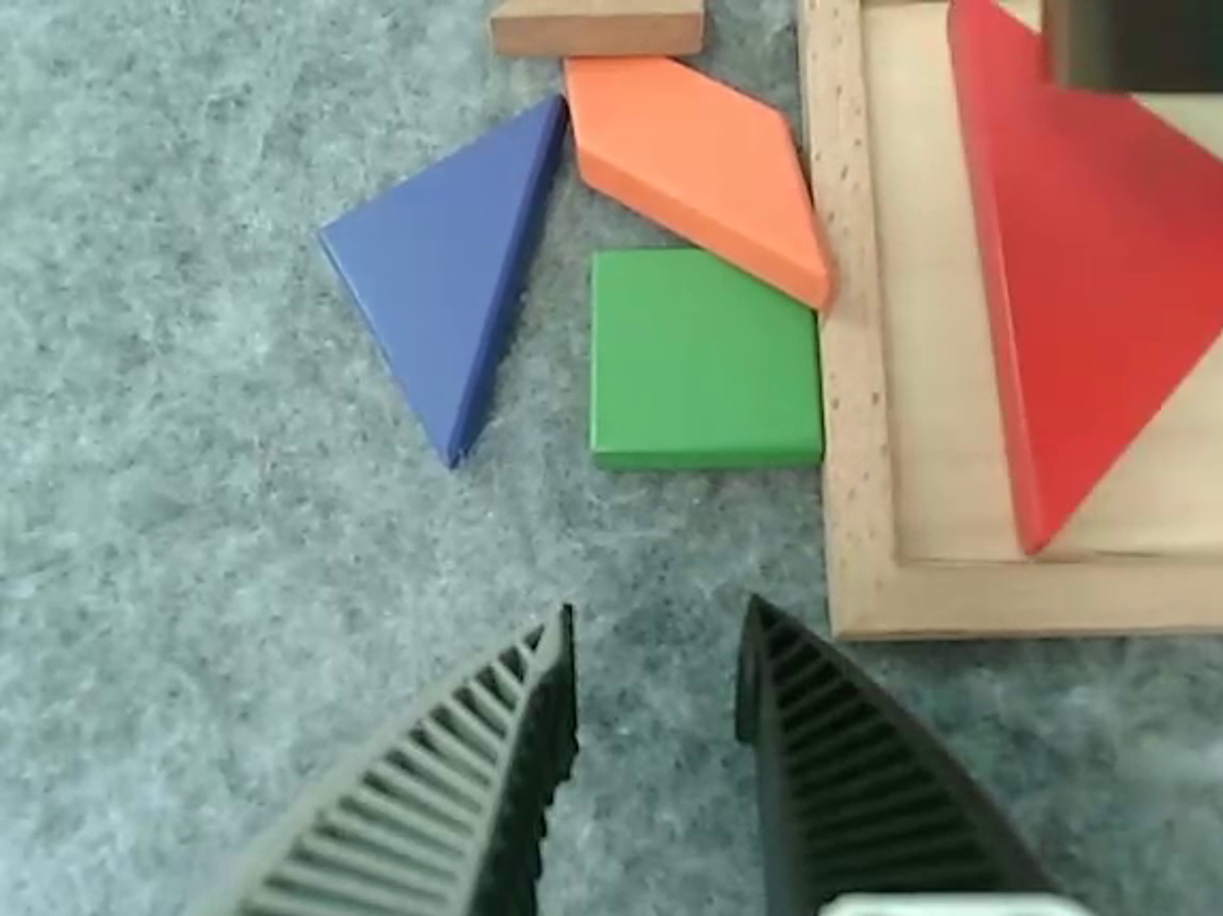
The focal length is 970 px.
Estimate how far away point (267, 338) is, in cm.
15.7
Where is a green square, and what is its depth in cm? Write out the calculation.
Position in the image: (703, 357)
Opposite edges: (590, 358), (818, 358)
Apparent size = 818 - 590 = 228 px
True size ~ 3.4 cm
Depth = focal length * true size / apparent size = 970 * 3.4 / 228 = 14.5 cm
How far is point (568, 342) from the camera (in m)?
0.15
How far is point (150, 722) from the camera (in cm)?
14.5
